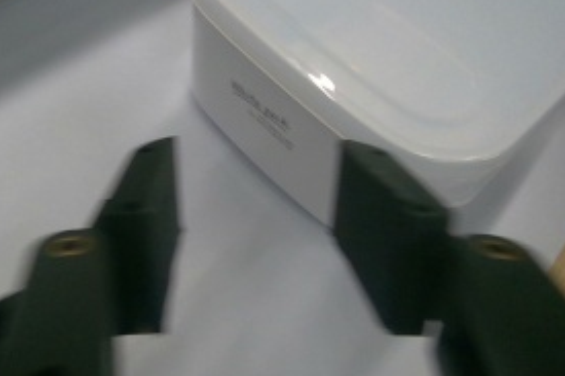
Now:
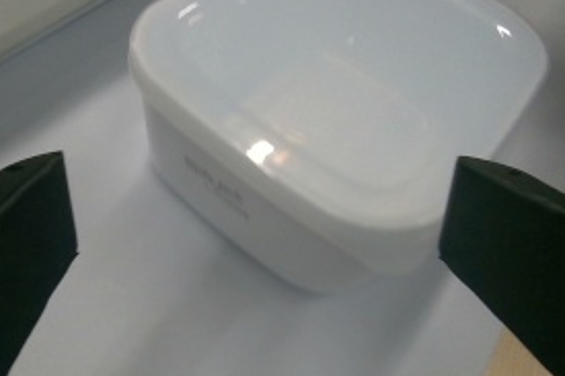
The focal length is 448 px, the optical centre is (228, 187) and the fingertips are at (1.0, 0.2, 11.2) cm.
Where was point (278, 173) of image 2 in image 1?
[339, 98]
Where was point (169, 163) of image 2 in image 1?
[212, 90]
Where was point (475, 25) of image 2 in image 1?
out of view
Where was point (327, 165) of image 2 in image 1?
[389, 95]
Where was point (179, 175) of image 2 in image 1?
[222, 103]
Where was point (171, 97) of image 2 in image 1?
[230, 13]
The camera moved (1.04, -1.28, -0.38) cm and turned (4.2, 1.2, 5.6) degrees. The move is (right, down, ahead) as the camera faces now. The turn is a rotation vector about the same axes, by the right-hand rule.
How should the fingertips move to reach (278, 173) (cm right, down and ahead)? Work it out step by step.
In image 1: (339, 98)
Lens distortion: small
Without the rotation = (339, 98) rotated by (-4.2, -1.2, -5.6) degrees = (320, 122)
Shift in y = 122 - 173 = -51 px
Pixels from centre = 122 - 187 = -65 px
Depth = (focal length * move down - pixels from centre * move ahead) / shift = (448 * (-1.28) - (-65) * (-0.38)) / (-51) = (-573.44 - 24.7) / (-51) = -598.14 / (-51) = 11.7 cm
Right of the camera = (x - centre x) * depth / focal length = (278 - 228) * 11.7 / 448 = 1.3 cm
Down from the camera = (y - centre y) * depth / focal length = (173 - 187) * 11.7 / 448 = -0.4 cm
From the fingertips = (right, down, depth) - fingertips = (1.3, -0.4, 11.7) - (1.0, 0.2, 11.2) = (0.3, -0.6, 0.5) cm
Would closing now pinch that exact spot? maybe
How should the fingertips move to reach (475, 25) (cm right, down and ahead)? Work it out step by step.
In image 1: out of view, so can't triangulate
Depth by eye: about 15.5 cm
Right of the camera: about 8.7 cm
Down from the camera: about -5.7 cm
From the fingertips = (right, down, depth) - fingertips = (8.7, -5.7, 15.5) - (1.0, 0.2, 11.2) = (7.7, -5.9, 4.3) cm
Would closing now pinch that exact spot? no
